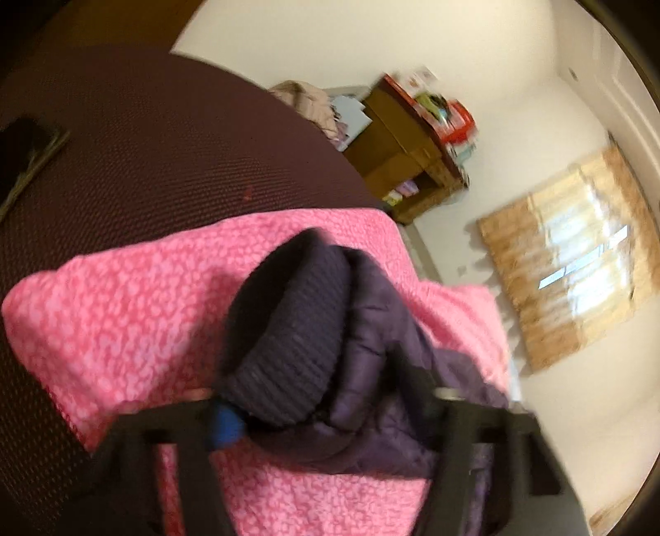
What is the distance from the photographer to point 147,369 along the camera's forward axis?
0.252 feet

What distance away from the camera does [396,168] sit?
130.1 centimetres

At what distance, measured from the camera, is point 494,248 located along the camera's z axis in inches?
68.68

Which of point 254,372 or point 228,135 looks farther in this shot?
point 228,135

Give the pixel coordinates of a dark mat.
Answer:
[144,144]

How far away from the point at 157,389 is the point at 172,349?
18 mm

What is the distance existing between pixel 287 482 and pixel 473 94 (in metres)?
2.415

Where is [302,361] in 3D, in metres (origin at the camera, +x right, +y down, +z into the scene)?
(-0.006, 0.025, 0.072)

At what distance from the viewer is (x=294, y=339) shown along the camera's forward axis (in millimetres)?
73

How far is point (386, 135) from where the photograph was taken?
4.042 ft

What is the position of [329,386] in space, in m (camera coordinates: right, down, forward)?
(0.003, 0.035, 0.077)

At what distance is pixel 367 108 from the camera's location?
127.4 cm

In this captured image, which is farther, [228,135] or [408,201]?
[408,201]

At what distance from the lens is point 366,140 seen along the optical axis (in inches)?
51.73

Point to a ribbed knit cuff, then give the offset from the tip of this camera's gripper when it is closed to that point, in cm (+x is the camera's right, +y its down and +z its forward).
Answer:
[289, 330], offset (-0.9, -2.0, -5.8)

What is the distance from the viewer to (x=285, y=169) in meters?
0.201

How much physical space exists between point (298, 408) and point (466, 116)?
2147 millimetres

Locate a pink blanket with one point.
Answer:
(124, 313)

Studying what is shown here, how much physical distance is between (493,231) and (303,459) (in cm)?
226.1
